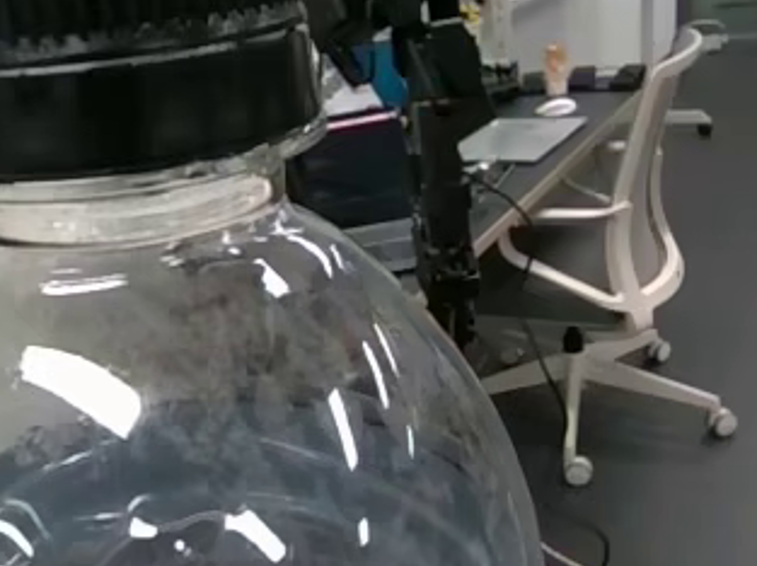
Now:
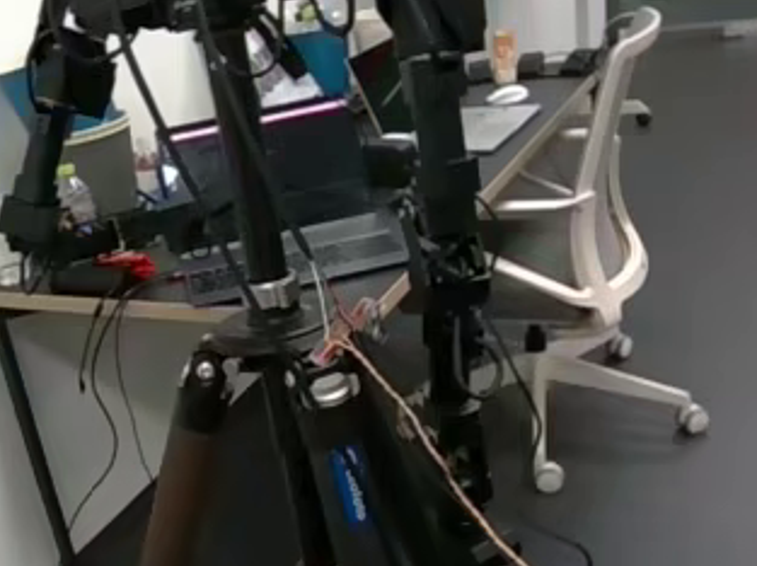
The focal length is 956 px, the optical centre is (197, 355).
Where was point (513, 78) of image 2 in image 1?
[564, 91]
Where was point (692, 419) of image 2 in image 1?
[721, 423]
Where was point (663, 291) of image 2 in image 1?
[710, 299]
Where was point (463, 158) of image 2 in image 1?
[458, 182]
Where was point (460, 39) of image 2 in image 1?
[457, 90]
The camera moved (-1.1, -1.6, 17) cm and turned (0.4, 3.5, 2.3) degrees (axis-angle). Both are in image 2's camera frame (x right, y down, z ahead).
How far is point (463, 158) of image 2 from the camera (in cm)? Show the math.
Same point in image 1: (458, 182)
Lens distortion: small
Without the rotation = (458, 182) rotated by (-0.4, -3.5, -2.3) degrees = (389, 182)
Parallax in x = 389 − 463 = -74 px
Pixels from centre = 389 − 197 = 192 px
Depth = (focal length × move right − pixels from centre × move ahead) ÷ parallax = (956 × (-1.1) − 192 × 17) ÷ (-74) = (-1051.6 − 3264) ÷ (-74) = -4315.6 ÷ (-74) = 58.3 cm
